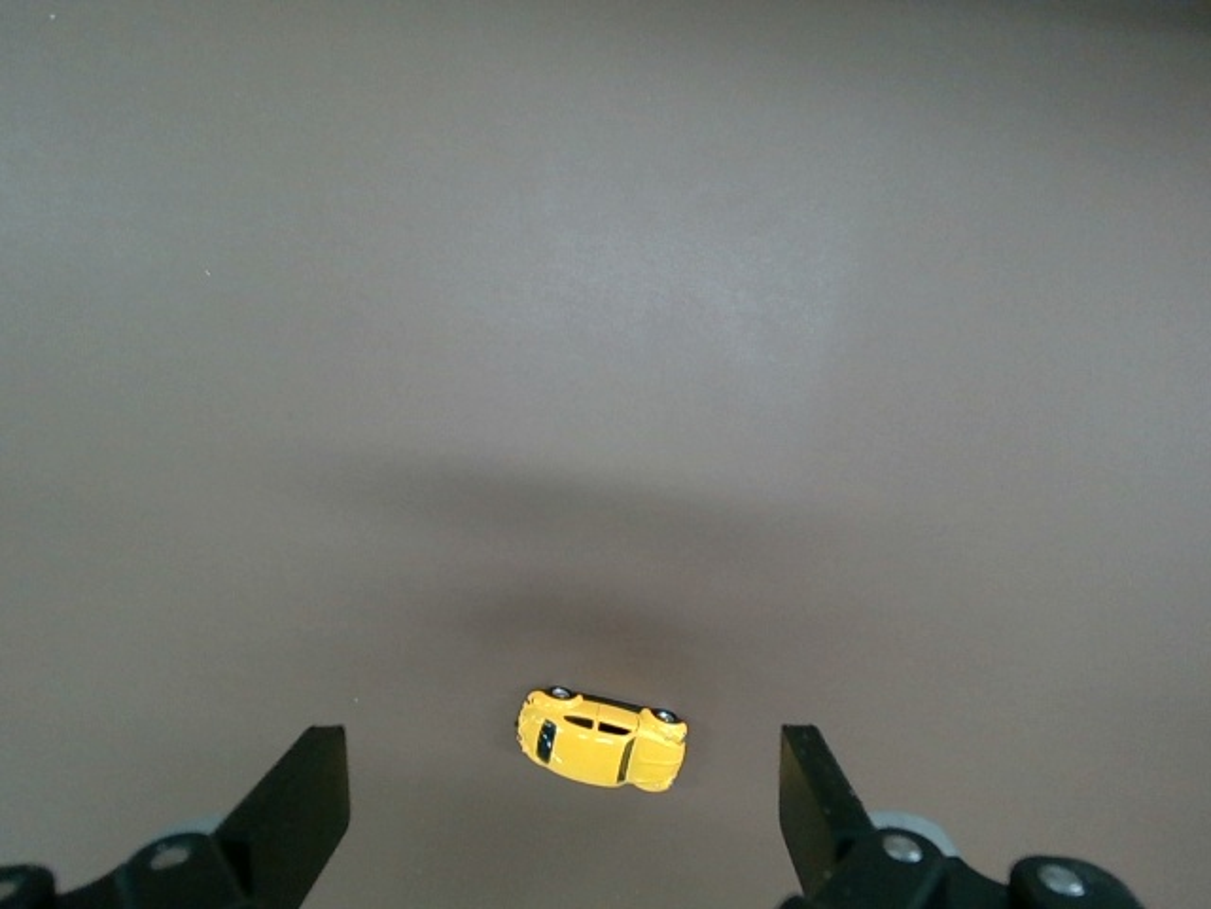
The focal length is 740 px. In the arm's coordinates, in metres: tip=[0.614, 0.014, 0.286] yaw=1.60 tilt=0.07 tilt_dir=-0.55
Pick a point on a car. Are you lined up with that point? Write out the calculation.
Car: pixel (602, 739)
Going straight down, the gripper lands at: (611, 496)
Gap right in the picture ≈ -0.008 m
Gap up in the picture ≈ -0.141 m
Picture right, in the arm's axes = (cos(yaw), sin(yaw)) = (cos(1.60), sin(1.60)) = (-0.029, 1.000)
Picture up, in the arm's axes = (-sin(yaw), cos(yaw)) = (-1.000, -0.029)
Move = gap right · picture right + gap up · picture up = -0.008 · (-0.029, 1.000) + (-0.141) · (-1.000, -0.029) = (0.141, -0.004) m
Goal = tip + move = (0.614, 0.014) + (0.141, -0.004) = (0.755, 0.010) m
Length of the move = √(0.141² + (-0.004)²) = 0.141 m
Lined up (within 0.02 m)? 0.141 ≥ 0.02, so no
